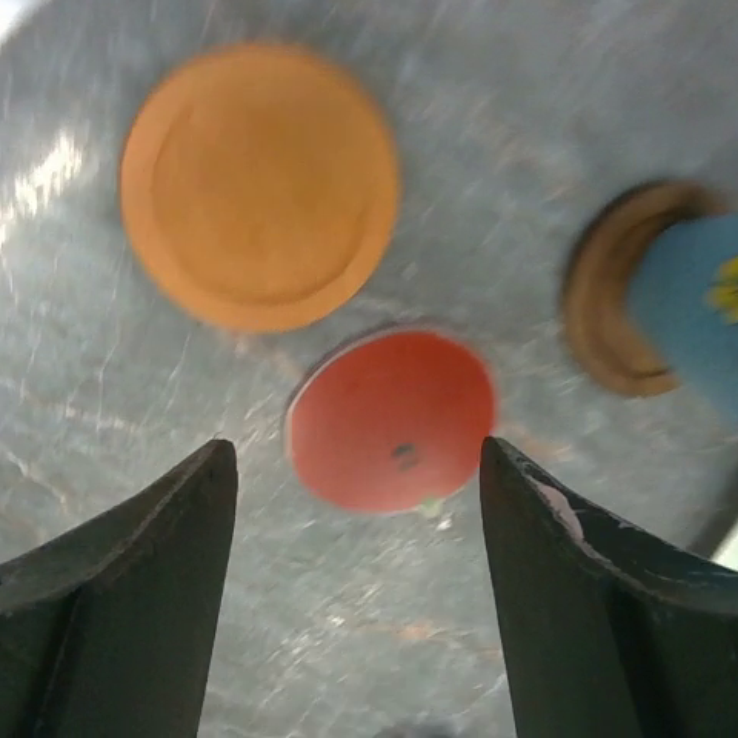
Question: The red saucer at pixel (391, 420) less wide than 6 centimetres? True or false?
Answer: false

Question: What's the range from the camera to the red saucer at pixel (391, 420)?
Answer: Maybe 260 millimetres.

